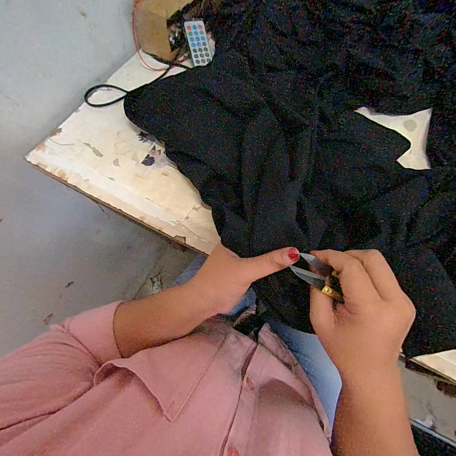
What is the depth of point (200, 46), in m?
0.428
